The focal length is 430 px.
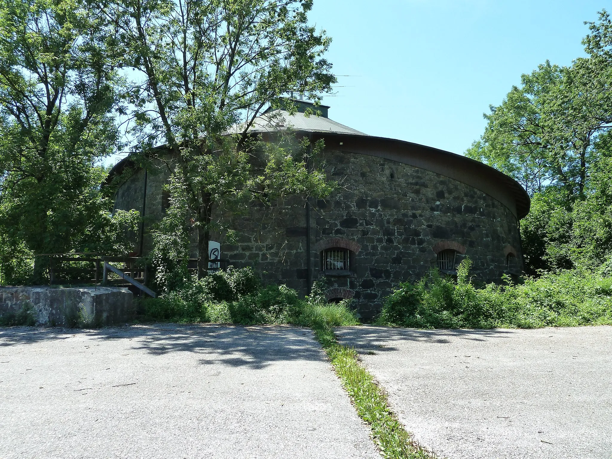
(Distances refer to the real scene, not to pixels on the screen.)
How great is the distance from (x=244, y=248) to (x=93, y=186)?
17.0 ft

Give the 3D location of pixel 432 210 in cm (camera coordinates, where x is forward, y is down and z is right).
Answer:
(1472, -65, 436)

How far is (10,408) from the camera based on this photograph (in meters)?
3.64

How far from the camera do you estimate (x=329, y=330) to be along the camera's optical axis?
26.0 ft

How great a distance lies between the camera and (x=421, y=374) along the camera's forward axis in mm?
4539

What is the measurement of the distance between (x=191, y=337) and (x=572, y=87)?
19098 millimetres

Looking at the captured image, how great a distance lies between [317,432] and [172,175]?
10.2 m

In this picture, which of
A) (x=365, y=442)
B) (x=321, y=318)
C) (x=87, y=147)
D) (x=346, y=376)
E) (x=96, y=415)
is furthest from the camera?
(x=87, y=147)

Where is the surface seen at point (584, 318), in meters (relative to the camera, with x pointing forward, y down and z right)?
(9.53, 1.98, 6.23)

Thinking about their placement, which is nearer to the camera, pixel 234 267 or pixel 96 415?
pixel 96 415

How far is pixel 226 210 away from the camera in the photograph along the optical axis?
1234 centimetres

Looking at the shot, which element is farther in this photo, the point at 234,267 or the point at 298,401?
the point at 234,267

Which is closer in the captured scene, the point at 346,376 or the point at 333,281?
the point at 346,376

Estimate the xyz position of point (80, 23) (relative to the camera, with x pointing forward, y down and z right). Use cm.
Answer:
(1080, -522, -572)

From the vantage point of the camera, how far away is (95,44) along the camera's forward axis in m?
11.2

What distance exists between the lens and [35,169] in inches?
494

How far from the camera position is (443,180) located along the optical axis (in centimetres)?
1511

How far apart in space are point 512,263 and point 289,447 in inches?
675

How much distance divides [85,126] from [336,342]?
1058cm

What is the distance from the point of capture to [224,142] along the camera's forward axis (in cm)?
1090

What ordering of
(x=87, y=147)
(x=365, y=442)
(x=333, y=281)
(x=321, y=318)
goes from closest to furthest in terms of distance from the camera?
(x=365, y=442)
(x=321, y=318)
(x=87, y=147)
(x=333, y=281)

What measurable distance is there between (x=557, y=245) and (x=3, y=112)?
23.9m

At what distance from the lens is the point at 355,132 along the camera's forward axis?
16.3m
